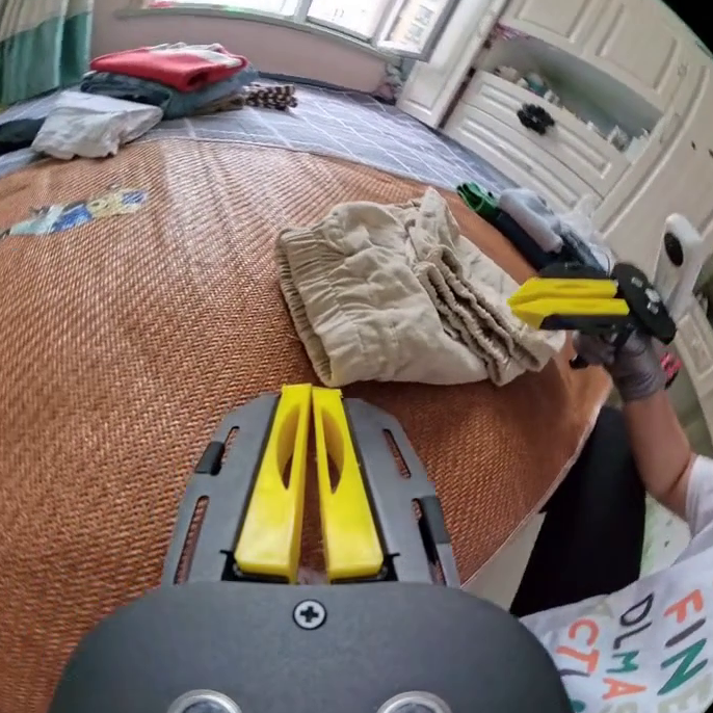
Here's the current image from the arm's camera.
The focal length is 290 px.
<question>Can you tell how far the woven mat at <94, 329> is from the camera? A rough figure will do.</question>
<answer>Somewhere near 16 cm.</answer>
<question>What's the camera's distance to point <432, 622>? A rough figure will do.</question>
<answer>Its depth is about 4 cm.</answer>
